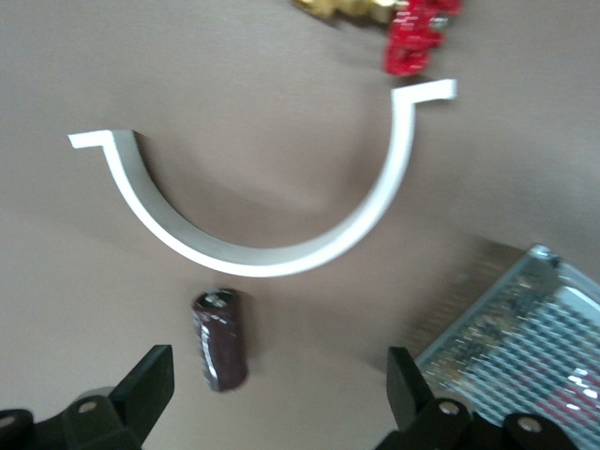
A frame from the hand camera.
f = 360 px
> Across, is the dark brown electrolytic capacitor bigger than 15 millimetres?
Yep.
> What's the z-distance of the white curved bracket from the camera?
~214 millimetres.
> What would the dark brown electrolytic capacitor measure tip to tip?
~65 millimetres.
